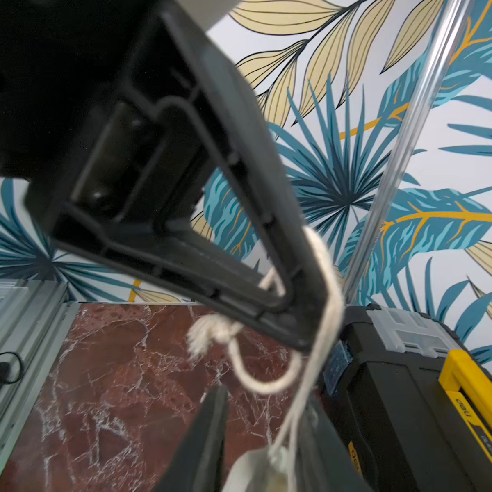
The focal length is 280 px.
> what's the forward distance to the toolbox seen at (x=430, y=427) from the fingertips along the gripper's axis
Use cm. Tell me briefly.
Close to 11.9 centimeters.
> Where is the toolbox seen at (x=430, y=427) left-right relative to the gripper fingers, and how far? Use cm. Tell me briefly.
Something like 18.1 centimeters right.
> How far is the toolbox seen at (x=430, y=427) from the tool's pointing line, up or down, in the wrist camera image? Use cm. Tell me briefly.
The toolbox seen at (x=430, y=427) is 20.8 centimeters down.
